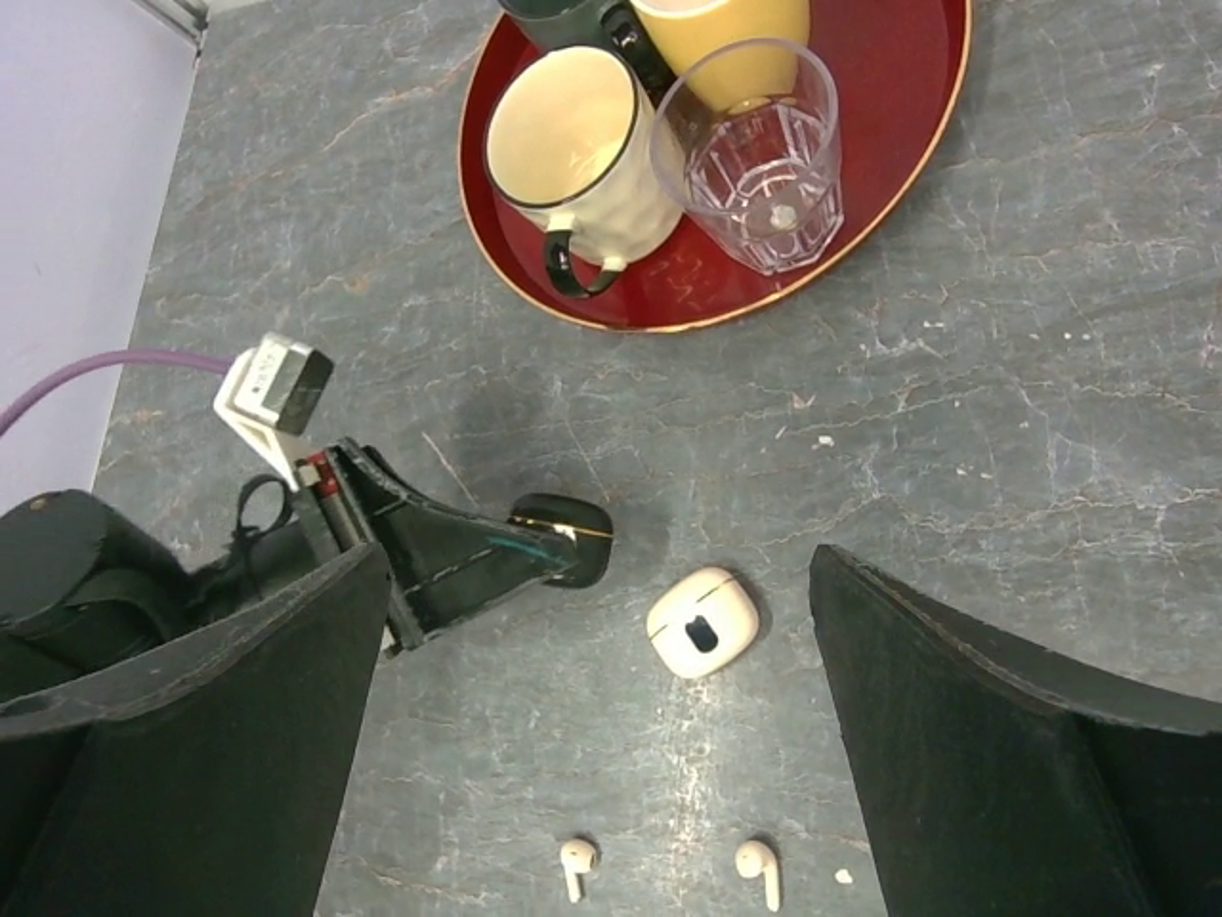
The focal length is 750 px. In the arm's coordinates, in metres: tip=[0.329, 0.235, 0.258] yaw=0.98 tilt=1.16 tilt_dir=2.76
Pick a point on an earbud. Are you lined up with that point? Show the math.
Earbud: at (757, 860)
Where the gripper would land if it went straight down: (818, 609)
Gap right in the image ≈ -0.034 m
Gap up in the image ≈ -0.114 m
Image right, in the arm's axes = (cos(yaw), sin(yaw)) = (cos(0.98), sin(0.98)) = (0.557, 0.830)
Image up, in the arm's axes = (-sin(yaw), cos(yaw)) = (-0.830, 0.557)
Move = gap right × image right + gap up × image up = -0.034 × (0.557, 0.830) + (-0.114) × (-0.830, 0.557) = (0.076, -0.092) m
New position = tip + move = (0.329, 0.235) + (0.076, -0.092) = (0.405, 0.143) m
Length of the move = √(0.076² + (-0.092)²) = 0.119 m
Lined up (within 0.02 m)? 0.119 ≥ 0.02, so no
